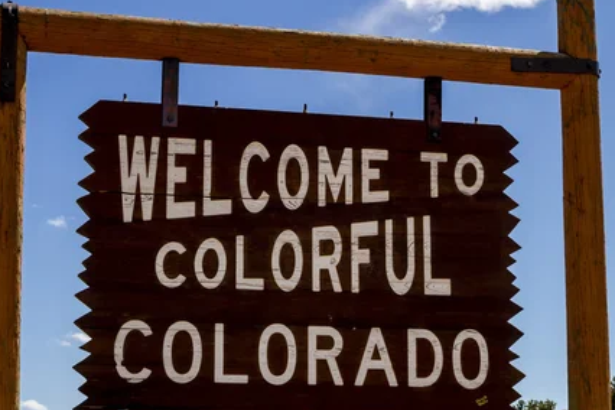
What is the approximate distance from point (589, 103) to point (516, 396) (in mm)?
2121

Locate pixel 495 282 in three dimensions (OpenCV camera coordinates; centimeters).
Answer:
(127, 52, 689)

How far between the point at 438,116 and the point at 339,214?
101cm

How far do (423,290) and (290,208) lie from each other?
1.05 meters

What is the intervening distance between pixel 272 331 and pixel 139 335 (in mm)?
851

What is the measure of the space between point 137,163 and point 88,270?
759 millimetres

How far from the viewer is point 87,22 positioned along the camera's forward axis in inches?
263

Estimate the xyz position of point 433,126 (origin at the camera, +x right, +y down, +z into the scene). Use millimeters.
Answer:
(864, -538, 6993)

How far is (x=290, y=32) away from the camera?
6899 mm

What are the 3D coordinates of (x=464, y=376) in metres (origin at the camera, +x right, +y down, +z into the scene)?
(1.04, 1.13, 6.72)

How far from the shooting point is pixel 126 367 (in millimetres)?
6344

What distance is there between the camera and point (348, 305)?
6.65 m

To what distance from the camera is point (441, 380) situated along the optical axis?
21.9 feet

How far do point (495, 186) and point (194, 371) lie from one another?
7.89 ft

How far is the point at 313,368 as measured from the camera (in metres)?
6.53

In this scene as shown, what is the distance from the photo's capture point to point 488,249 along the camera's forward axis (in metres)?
6.93

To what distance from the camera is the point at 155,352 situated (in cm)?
639

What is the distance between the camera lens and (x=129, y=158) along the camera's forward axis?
6.57 m
